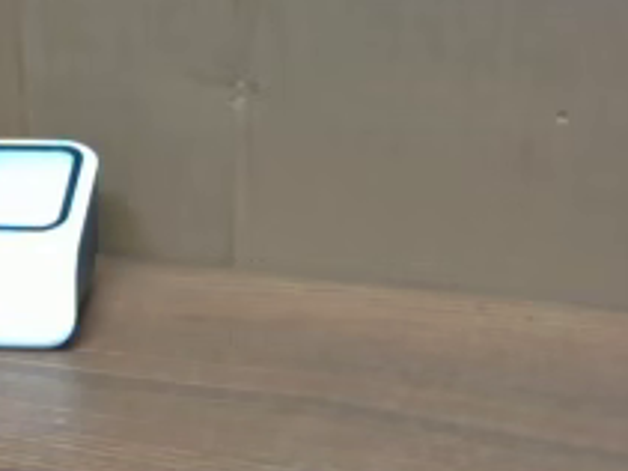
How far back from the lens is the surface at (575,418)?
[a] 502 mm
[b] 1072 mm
[a]
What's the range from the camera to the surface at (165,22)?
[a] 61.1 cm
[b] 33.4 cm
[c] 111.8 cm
[a]
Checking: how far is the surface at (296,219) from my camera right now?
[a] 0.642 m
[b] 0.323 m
[a]
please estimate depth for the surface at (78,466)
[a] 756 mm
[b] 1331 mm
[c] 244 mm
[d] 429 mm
[d]
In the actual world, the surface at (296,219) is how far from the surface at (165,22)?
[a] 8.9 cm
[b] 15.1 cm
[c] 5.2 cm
[b]
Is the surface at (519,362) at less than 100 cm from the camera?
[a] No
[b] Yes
[b]
